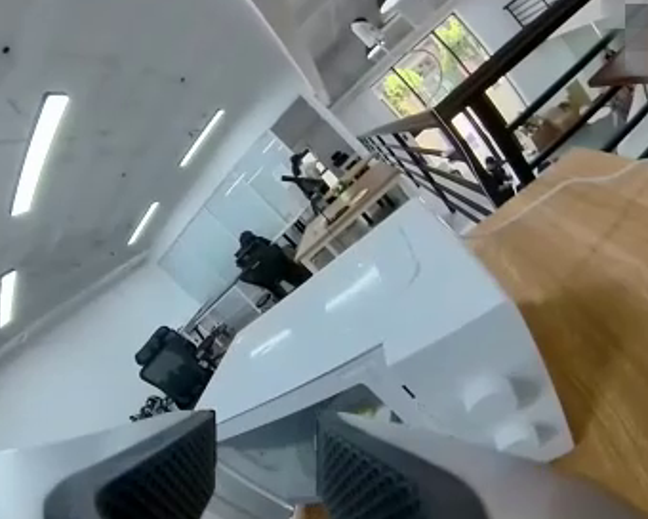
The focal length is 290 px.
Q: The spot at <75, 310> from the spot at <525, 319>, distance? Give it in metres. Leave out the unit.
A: 6.12
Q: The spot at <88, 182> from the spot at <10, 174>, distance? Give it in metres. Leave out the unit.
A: 1.46
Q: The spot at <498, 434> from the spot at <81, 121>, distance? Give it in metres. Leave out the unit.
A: 4.17
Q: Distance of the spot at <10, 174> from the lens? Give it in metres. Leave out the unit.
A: 1.97
